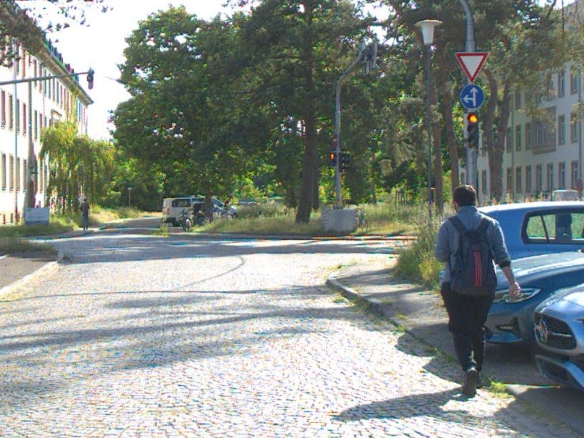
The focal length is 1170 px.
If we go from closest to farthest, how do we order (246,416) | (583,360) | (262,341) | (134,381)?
(246,416) → (583,360) → (134,381) → (262,341)

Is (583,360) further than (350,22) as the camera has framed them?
No

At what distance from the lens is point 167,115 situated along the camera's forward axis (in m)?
67.9

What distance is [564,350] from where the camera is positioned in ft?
30.6

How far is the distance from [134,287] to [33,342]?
8.17 meters

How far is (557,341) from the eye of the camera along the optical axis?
9476mm

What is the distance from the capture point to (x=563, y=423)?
864 cm

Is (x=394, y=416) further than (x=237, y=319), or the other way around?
(x=237, y=319)

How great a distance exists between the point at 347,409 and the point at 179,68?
2523 inches

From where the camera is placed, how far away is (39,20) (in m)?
34.9

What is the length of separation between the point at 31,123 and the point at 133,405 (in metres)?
72.2

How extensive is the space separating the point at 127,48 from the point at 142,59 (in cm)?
408

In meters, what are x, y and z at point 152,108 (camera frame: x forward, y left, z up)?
(68.24, 8.24, 6.24)

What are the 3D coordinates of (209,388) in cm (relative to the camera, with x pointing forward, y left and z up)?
(954, 68, -132)

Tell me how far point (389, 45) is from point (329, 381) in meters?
40.9

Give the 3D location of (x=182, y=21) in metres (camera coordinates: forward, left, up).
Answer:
(71.08, 6.71, 11.53)

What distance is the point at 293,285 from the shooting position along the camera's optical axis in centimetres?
2208

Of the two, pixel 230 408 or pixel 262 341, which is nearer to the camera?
pixel 230 408

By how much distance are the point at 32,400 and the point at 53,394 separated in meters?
0.35

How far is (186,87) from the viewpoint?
68.7 metres

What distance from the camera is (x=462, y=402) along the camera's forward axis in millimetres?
9299

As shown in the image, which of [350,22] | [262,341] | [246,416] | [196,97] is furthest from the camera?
[196,97]

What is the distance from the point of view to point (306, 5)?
55.7m
